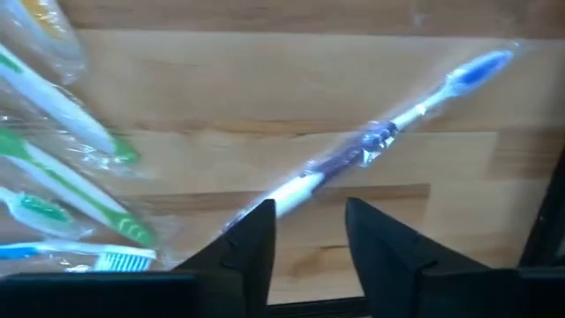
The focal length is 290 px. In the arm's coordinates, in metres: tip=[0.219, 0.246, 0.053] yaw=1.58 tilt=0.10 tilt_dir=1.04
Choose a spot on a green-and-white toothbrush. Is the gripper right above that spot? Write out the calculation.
Green-and-white toothbrush: at (51, 173)
Where the gripper would land: (298, 150)
Gap right in the picture ≈ -0.130 m
Gap up in the picture ≈ -0.006 m
Picture right, in the arm's axes = (cos(yaw), sin(yaw)) = (cos(1.58), sin(1.58)) = (-0.009, 1.000)
Picture up, in the arm's axes = (-sin(yaw), cos(yaw)) = (-1.000, -0.009)
Move = gap right * picture right + gap up * picture up = -0.130 * (-0.009, 1.000) + (-0.006) * (-1.000, -0.009) = (0.007, -0.130) m
Goal = tip + move = (0.219, 0.246) + (0.007, -0.130) = (0.226, 0.116) m
Length of the move = sqrt(0.007^2 + (-0.130)^2) = 0.130 m
Lined up (within 0.02 m)? 0.130 >= 0.02, so no
